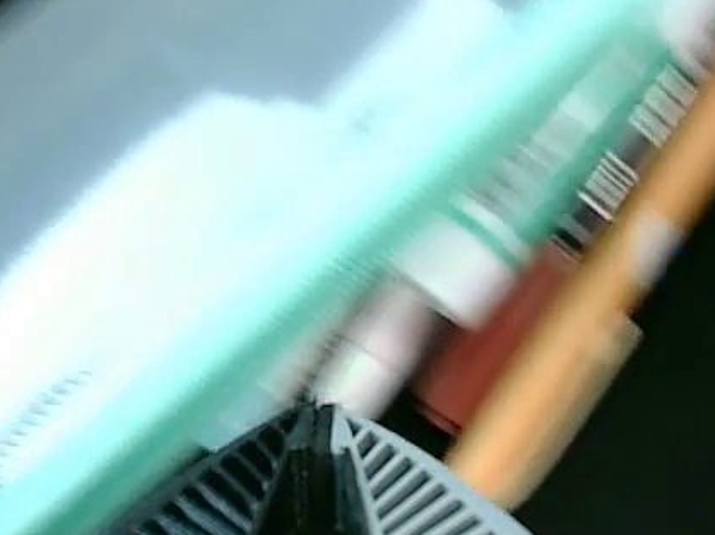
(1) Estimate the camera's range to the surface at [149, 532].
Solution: 9.7 centimetres.
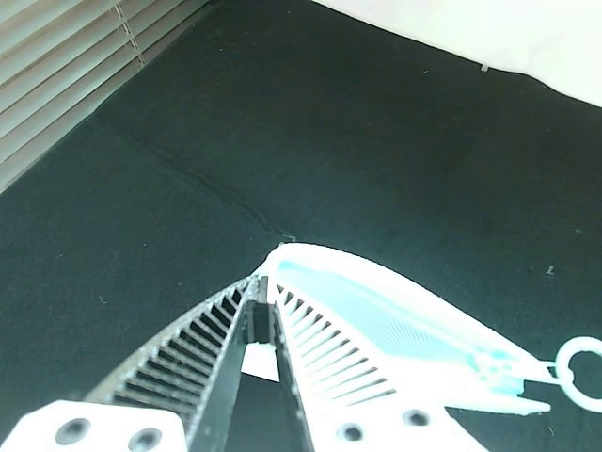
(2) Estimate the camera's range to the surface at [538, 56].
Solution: 45.8 centimetres.
